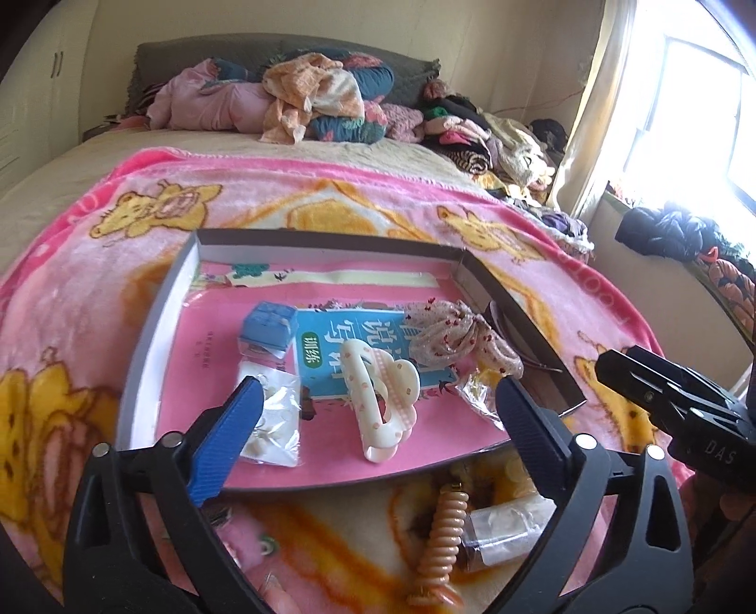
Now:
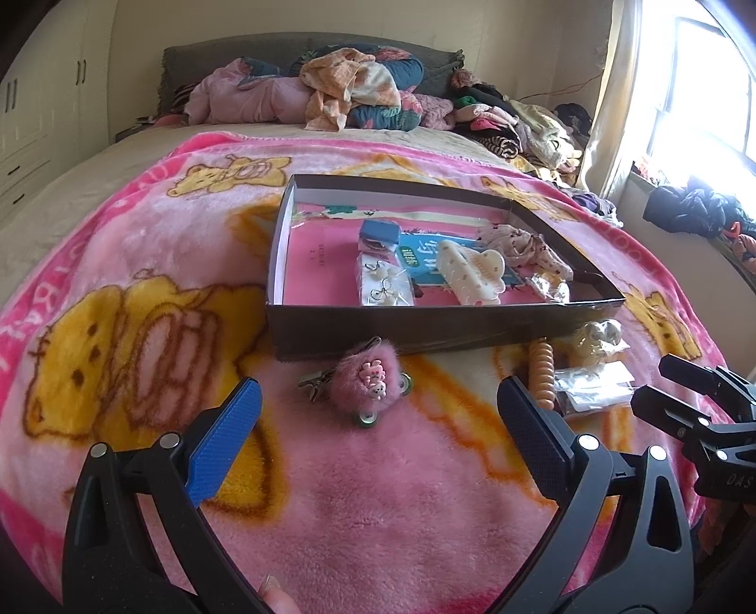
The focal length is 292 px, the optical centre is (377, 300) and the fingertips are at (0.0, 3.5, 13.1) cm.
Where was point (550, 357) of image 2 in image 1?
[460, 511]
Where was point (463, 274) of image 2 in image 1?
[361, 403]
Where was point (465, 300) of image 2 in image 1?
[361, 436]
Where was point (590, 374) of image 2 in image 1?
[517, 514]
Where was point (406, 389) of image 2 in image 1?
[270, 551]
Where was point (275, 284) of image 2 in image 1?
[137, 408]
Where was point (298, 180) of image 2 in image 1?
[202, 235]
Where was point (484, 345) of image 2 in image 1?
[381, 486]
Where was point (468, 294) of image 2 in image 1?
[363, 432]
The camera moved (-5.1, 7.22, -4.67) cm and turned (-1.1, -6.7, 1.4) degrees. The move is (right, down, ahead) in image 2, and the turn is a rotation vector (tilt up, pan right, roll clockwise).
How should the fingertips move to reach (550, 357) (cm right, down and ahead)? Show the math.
Match in image 1: (460, 511)
Lens distortion: too large to triangulate
Estimated depth: about 16.3 cm
Right of the camera: about 11.2 cm
Down from the camera: about 3.7 cm
From the fingertips = (right, down, depth) - fingertips = (11.2, 3.7, 16.3) - (0.0, 3.5, 13.1) = (11.2, 0.2, 3.2) cm
Between the fingers? no
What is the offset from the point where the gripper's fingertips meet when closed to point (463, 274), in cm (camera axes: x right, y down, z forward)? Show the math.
Match in image 1: (361, 403)
Lens distortion: small
Corrected for the turn = (361, 403) rotated by (1.1, 6.7, -1.4) degrees = (398, 397)
Parallax in y = 397 - 274 = 123 px
Pixels from centre = 397 - 300 = 97 px
Depth = (focal length * move down - pixels from centre * move ahead) / parallax = (292 * 7.22 - 97 * (-4.67)) / 123 = (2108.24 - (-452.99)) / 123 = 2561.23 / 123 = 20.8 cm
Right of the camera: about 6.3 cm
Down from the camera: about -1.9 cm
From the fingertips = (right, down, depth) - fingertips = (6.3, -1.9, 20.8) - (0.0, 3.5, 13.1) = (6.3, -5.4, 7.7) cm
Between the fingers? no
